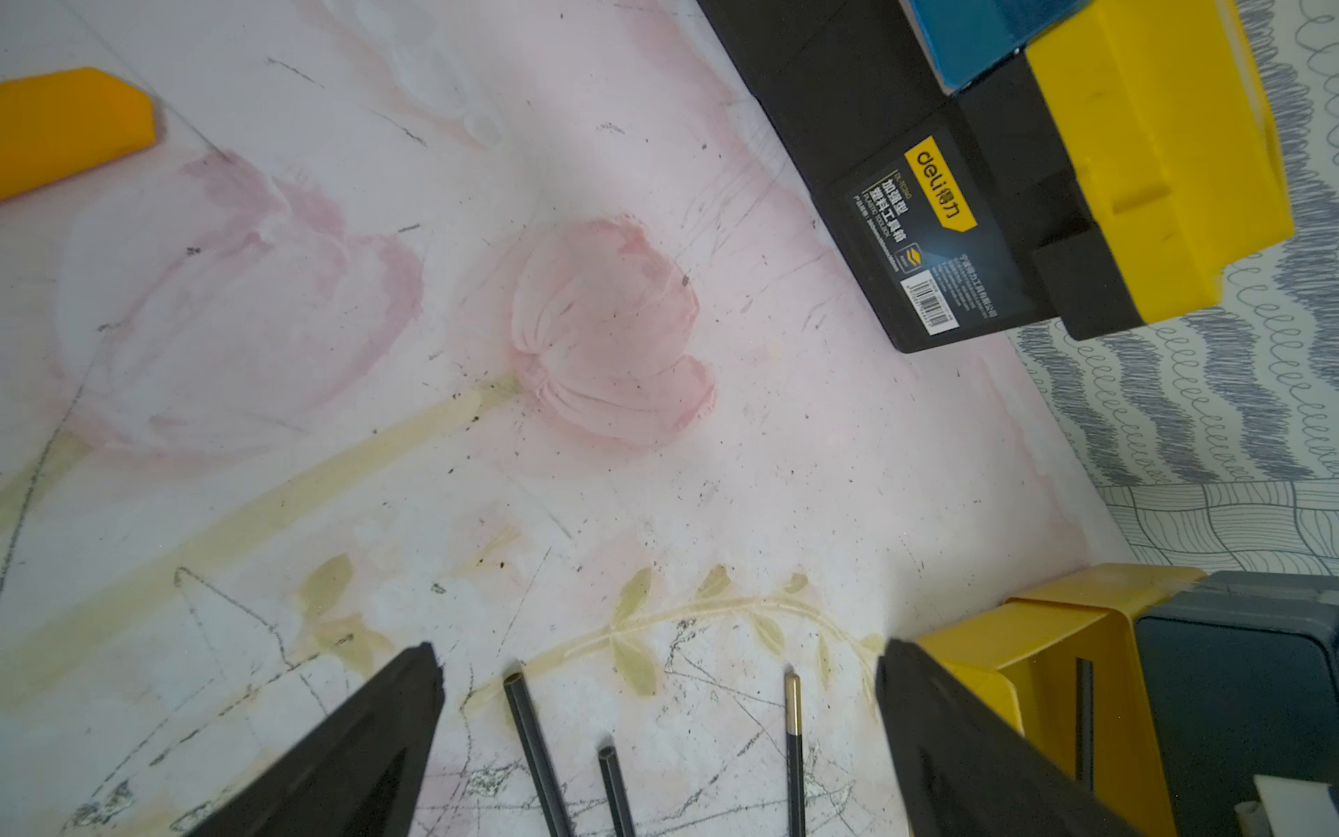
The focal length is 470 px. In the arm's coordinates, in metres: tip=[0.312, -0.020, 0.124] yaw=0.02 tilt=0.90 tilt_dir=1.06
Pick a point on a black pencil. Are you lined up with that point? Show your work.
Black pencil: at (513, 684)
Where the gripper would land if it went straight down: (513, 615)
Offset right in the picture ≈ 0.001 m
Offset up in the picture ≈ -0.022 m
Picture right, in the arm's axes = (cos(yaw), sin(yaw)) = (cos(0.02), sin(0.02)) = (1.000, 0.020)
Picture up, in the arm's axes = (-sin(yaw), cos(yaw)) = (-0.020, 1.000)
Move = offset right × picture right + offset up × picture up = 0.001 × (1.000, 0.020) + (-0.022) × (-0.020, 1.000) = (0.001, -0.022) m
New position = tip + move = (0.312, -0.020) + (0.001, -0.022) = (0.313, -0.042) m
Distance to move = √(0.001² + (-0.022)²) = 0.022 m
Lined up (within 0.02 m)? 0.022 ≥ 0.02, so no
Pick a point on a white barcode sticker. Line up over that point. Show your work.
White barcode sticker: at (923, 289)
Where the gripper would land if it went straight down: (513, 615)
Offset right in the picture ≈ 0.238 m
Offset up in the picture ≈ 0.174 m
Picture right, in the arm's axes = (cos(yaw), sin(yaw)) = (cos(0.02), sin(0.02)) = (1.000, 0.020)
Picture up, in the arm's axes = (-sin(yaw), cos(yaw)) = (-0.020, 1.000)
Move = offset right × picture right + offset up × picture up = 0.238 × (1.000, 0.020) + 0.174 × (-0.020, 1.000) = (0.235, 0.179) m
New position = tip + move = (0.312, -0.020) + (0.235, 0.179) = (0.547, 0.159) m
Distance to move = √(0.235² + 0.179²) = 0.295 m
Lined up already (within 0.02 m)? 0.295 ≥ 0.02, so no
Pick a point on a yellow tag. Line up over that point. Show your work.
Yellow tag: at (927, 161)
Where the gripper would land if it went straight down: (513, 615)
Offset right in the picture ≈ 0.189 m
Offset up in the picture ≈ 0.218 m
Picture right, in the arm's axes = (cos(yaw), sin(yaw)) = (cos(0.02), sin(0.02)) = (1.000, 0.020)
Picture up, in the arm's axes = (-sin(yaw), cos(yaw)) = (-0.020, 1.000)
Move = offset right × picture right + offset up × picture up = 0.189 × (1.000, 0.020) + 0.218 × (-0.020, 1.000) = (0.185, 0.222) m
New position = tip + move = (0.312, -0.020) + (0.185, 0.222) = (0.497, 0.202) m
Distance to move = √(0.185² + 0.222²) = 0.289 m
Lined up already (within 0.02 m)? 0.289 ≥ 0.02, so no
